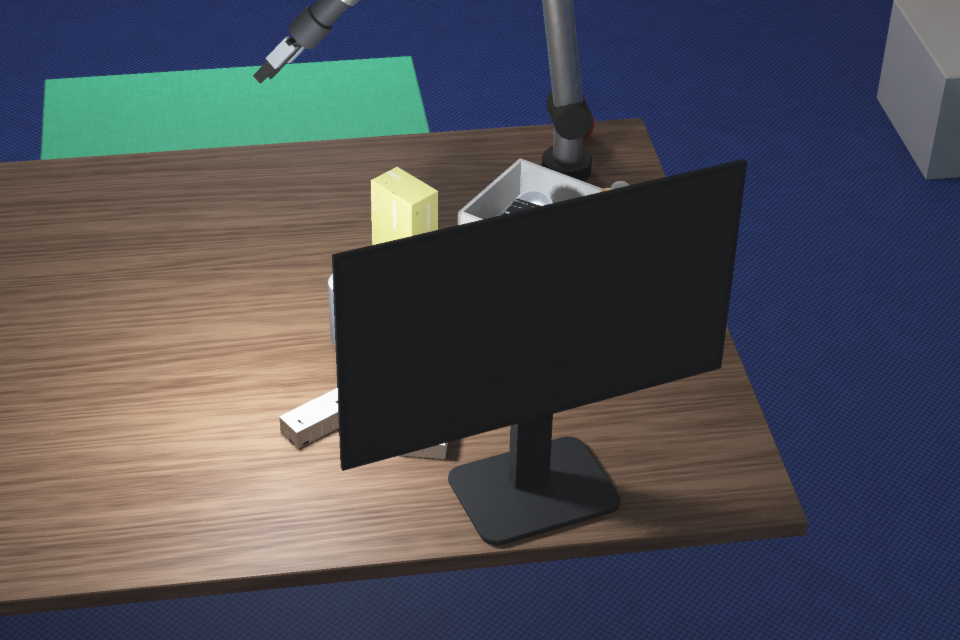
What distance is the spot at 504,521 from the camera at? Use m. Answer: 2.67 m.
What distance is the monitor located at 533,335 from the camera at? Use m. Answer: 2.54 m.
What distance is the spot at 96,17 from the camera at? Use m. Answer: 5.42 m.
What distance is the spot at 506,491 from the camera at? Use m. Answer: 2.72 m.
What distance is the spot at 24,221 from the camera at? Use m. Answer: 3.25 m.
